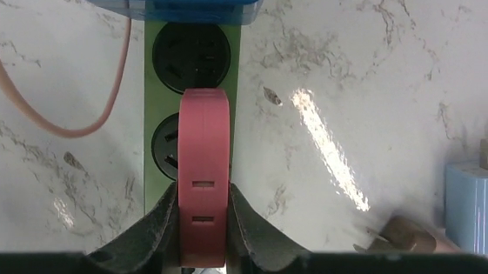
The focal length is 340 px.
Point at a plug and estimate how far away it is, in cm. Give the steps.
Pixel: (203, 143)
Edge pixels: (203, 88), (203, 267)
Size in pixels = 267 − 88 = 179 px
True size ≈ 6.6 cm
Distance from the camera = focal length × true size ÷ size in pixels = 340 × 6.6 ÷ 179 = 12.5 cm
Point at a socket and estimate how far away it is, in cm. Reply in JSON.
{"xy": [193, 51], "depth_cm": 15.8}
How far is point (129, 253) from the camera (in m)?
0.075
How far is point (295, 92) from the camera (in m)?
0.189
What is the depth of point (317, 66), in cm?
18.4
